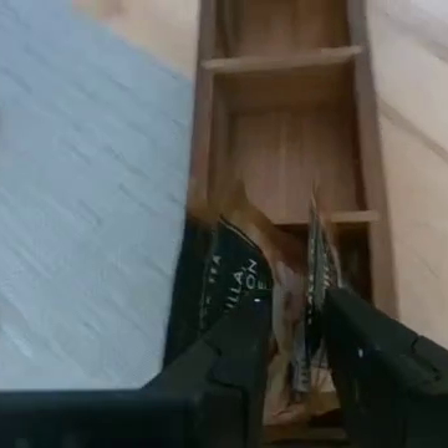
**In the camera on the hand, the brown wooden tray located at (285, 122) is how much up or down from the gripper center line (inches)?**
1.4 inches up in the tool frame.

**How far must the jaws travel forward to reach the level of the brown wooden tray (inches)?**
Still 4.8 inches.

